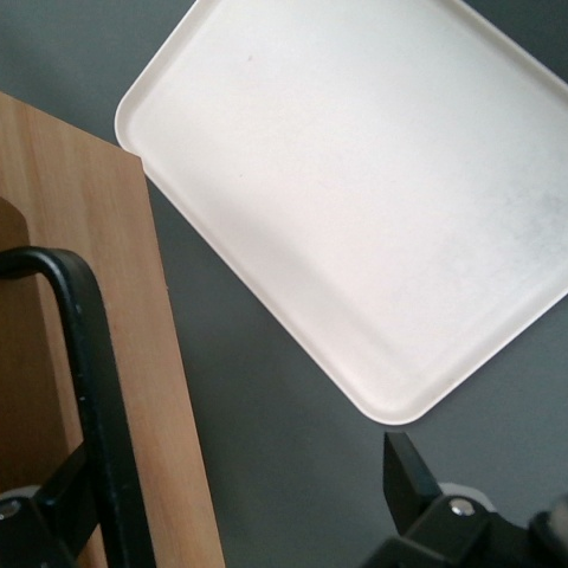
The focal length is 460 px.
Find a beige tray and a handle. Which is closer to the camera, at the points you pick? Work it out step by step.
Beige tray: pixel (387, 201), depth ≈ 36.2 cm
Handle: pixel (91, 354), depth ≈ 12.1 cm
Compare the depths: 12.1 < 36.2
Closer: handle
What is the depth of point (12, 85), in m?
0.475
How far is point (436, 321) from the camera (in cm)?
35.3
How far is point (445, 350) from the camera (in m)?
0.352
